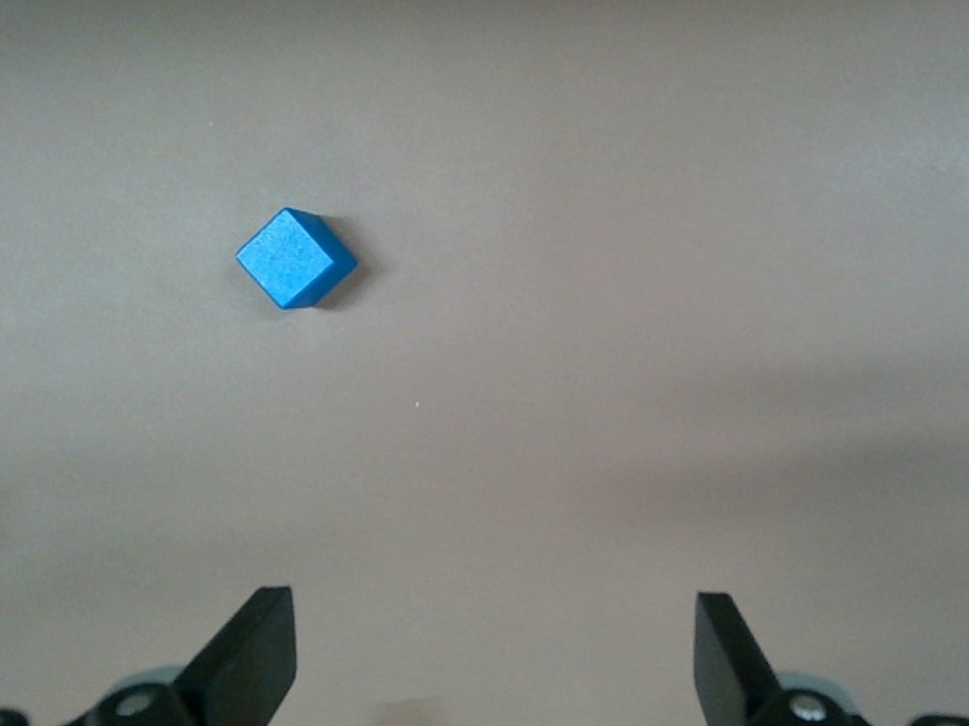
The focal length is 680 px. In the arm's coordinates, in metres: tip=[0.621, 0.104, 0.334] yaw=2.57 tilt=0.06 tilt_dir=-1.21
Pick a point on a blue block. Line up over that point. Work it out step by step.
Blue block: pixel (298, 259)
Going straight down, the gripper lands at: (549, 404)
Error right in the image ≈ -0.159 m
Error up in the image ≈ 0.103 m
Image right, in the arm's axes = (cos(yaw), sin(yaw)) = (cos(2.57), sin(2.57)) = (-0.841, 0.541)
Image up, in the arm's axes = (-sin(yaw), cos(yaw)) = (-0.541, -0.841)
Move = error right × image right + error up × image up = -0.159 × (-0.841, 0.541) + 0.103 × (-0.541, -0.841) = (0.078, -0.173) m
Goal = tip + move = (0.621, 0.104) + (0.078, -0.173) = (0.699, -0.069) m
Length of the move = √(0.078² + (-0.173)²) = 0.190 m
Lined up to begin with (within 0.02 m)? 0.190 ≥ 0.02, so no
